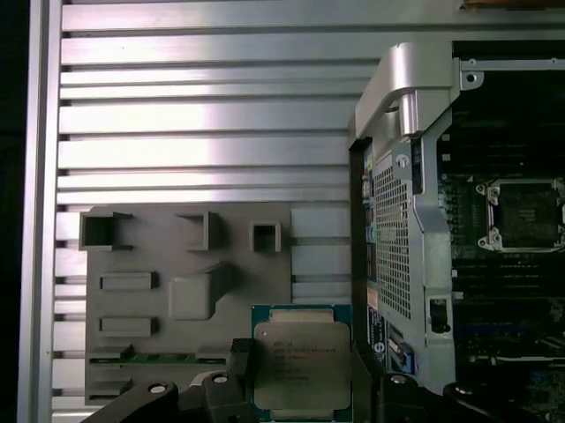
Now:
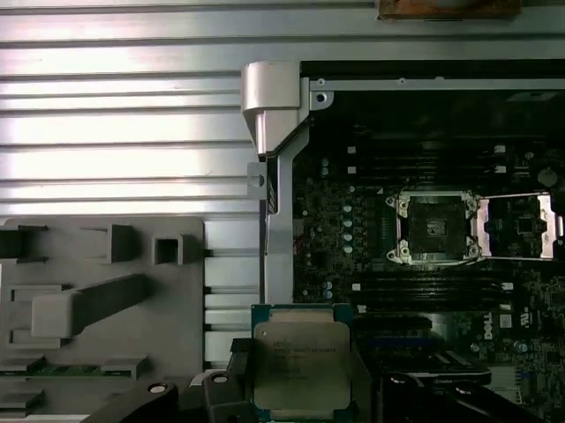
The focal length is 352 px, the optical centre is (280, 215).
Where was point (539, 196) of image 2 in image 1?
out of view
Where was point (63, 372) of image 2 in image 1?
[155, 359]
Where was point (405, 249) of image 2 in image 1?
[497, 237]
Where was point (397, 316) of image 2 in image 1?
[489, 303]
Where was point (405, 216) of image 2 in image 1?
[496, 203]
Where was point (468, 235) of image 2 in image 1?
[559, 223]
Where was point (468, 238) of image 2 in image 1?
[559, 225]
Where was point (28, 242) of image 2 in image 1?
[113, 230]
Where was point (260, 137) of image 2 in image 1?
[408, 117]
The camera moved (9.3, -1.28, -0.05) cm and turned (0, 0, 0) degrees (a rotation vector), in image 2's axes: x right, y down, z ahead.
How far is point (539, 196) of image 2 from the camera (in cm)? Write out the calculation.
In image 1: out of view, so can't triangulate
Depth ≈ 31.1 cm
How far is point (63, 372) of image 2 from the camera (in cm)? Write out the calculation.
In image 1: (155, 359)
Lens distortion: small
With the camera's turn undone = (155, 359) rotated by (0, 0, 0) degrees = (155, 359)
Disparity in x = 155 - 63 = 92 px
Pixels from centre = 155 - 280 = -125 px
Depth = (focal length · move right - pixels from centre · move ahead) / disparity = (352 · 9.3 - (-125) · (-0.05)) / 92 = (3273.6 - 6.25) / 92 = 3267.35 / 92 = 35.5 cm
